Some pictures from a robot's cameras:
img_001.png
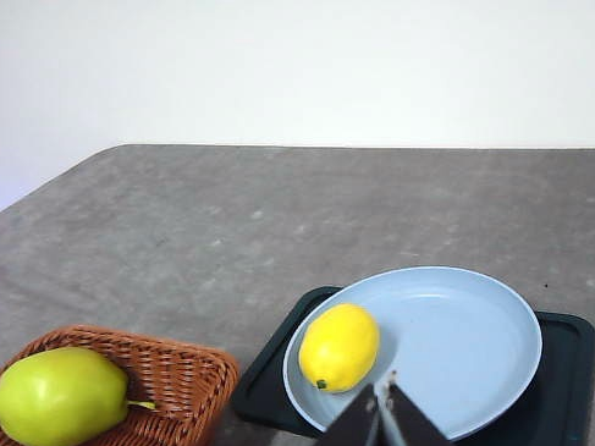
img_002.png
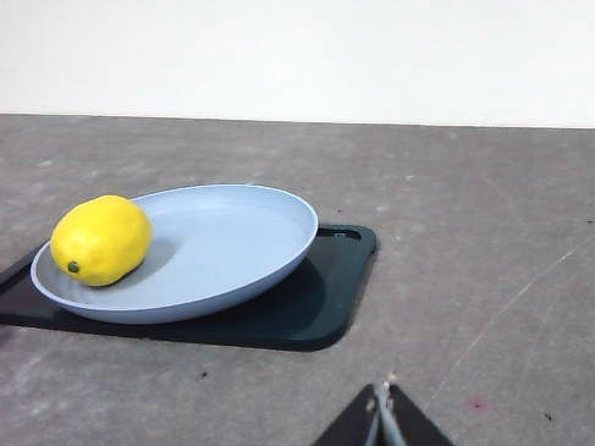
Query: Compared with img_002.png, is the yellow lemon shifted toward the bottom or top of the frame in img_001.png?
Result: Bottom.
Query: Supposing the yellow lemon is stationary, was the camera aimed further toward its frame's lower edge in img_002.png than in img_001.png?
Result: Yes.
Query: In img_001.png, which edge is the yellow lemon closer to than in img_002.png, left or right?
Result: Right.
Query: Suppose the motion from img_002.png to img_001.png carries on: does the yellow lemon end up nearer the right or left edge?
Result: Right.
